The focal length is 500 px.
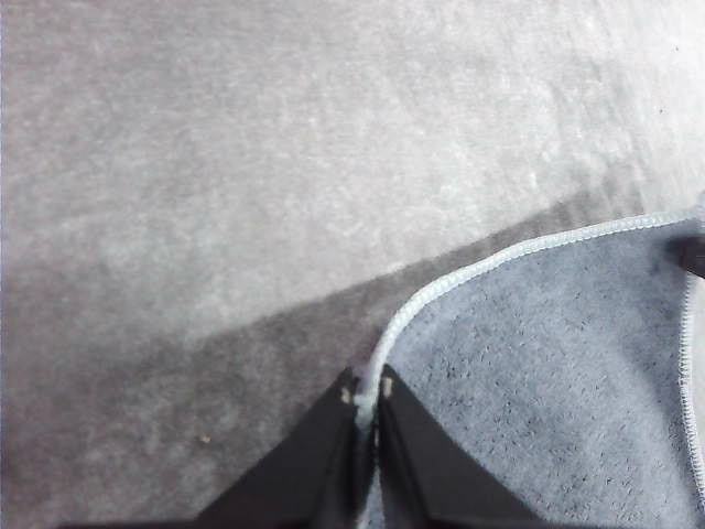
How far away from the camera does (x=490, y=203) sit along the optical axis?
217 millimetres

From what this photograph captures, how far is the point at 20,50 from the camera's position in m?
0.112

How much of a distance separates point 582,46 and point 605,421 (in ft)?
0.747

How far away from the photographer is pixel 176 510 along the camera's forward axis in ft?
0.369

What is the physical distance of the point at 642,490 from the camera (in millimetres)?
241

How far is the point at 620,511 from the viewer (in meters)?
0.225

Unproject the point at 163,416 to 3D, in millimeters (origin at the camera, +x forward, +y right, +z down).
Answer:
(115, -46, 35)

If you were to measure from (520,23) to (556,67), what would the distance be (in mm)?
35

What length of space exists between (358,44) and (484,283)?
10.2cm

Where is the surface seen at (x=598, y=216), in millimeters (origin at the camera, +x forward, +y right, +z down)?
(281, 130, -26)

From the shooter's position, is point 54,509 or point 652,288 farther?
point 652,288

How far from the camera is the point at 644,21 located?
1.363ft

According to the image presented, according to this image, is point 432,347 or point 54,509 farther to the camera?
point 432,347

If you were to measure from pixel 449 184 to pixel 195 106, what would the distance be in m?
0.103

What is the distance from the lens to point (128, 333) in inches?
4.48

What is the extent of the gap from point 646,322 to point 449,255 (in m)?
0.135

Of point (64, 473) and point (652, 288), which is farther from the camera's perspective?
point (652, 288)

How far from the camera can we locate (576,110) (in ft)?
0.959

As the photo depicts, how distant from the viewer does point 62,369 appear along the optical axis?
0.342 ft

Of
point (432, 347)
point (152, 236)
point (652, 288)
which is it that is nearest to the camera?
point (152, 236)

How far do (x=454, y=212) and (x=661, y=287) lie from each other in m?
0.134

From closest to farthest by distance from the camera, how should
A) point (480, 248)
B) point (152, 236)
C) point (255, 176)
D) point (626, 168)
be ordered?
1. point (152, 236)
2. point (255, 176)
3. point (480, 248)
4. point (626, 168)

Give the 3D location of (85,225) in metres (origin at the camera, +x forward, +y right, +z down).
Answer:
(0.113, -0.063, -0.009)
